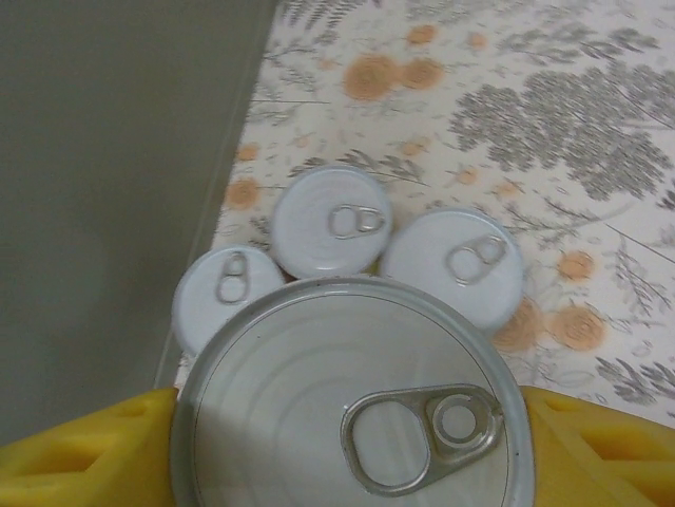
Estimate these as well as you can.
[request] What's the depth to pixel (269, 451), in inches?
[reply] It's 3.2 in away.
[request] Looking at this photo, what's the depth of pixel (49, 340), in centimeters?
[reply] About 20.7 cm.
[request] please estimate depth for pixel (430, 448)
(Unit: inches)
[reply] Approximately 3.1 in.
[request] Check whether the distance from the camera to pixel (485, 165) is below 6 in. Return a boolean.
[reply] False
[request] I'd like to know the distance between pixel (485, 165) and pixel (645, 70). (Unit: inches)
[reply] About 5.0 in, straight-line.
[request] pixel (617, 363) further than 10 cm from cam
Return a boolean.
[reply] True
